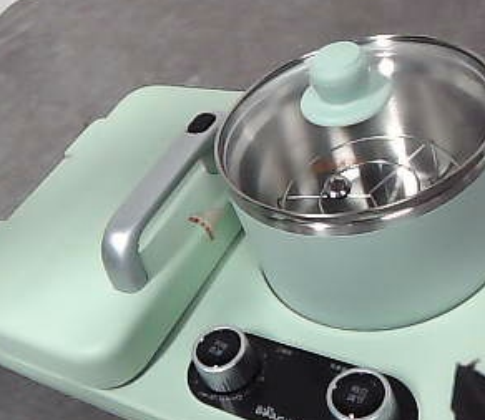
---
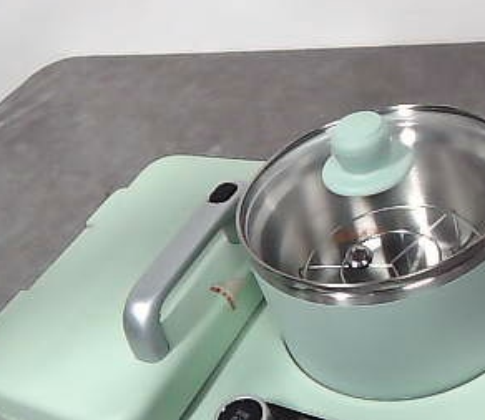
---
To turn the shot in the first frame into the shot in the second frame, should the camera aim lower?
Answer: No
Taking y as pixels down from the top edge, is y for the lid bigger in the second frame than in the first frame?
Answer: Yes
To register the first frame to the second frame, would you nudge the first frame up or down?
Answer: Down
